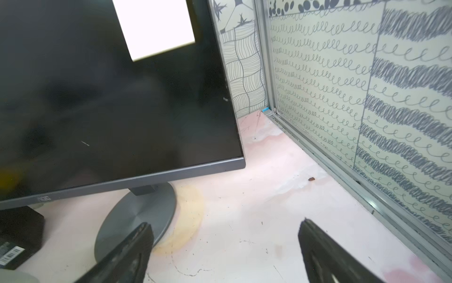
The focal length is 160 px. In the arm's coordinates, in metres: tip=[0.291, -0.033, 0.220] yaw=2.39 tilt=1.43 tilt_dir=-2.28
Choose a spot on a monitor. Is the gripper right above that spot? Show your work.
Monitor: at (112, 121)
Going straight down, the gripper lands: below the image
Gap right in the image ~ -0.126 m
Gap up in the image ~ 0.113 m
Image right, in the arm's axes = (cos(yaw), sin(yaw)) = (cos(2.39), sin(2.39)) = (-0.731, 0.683)
Image up, in the arm's axes = (-sin(yaw), cos(yaw)) = (-0.683, -0.731)
Move = gap right * image right + gap up * image up = -0.126 * (-0.731, 0.683) + 0.113 * (-0.683, -0.731) = (0.015, -0.169) m
Target = tip + move = (0.291, -0.033) + (0.015, -0.169) = (0.306, -0.202) m
Distance to move = sqrt(0.015**2 + (-0.169)**2) = 0.170 m
Lined up (within 0.02 m)? 0.170 >= 0.02, so no
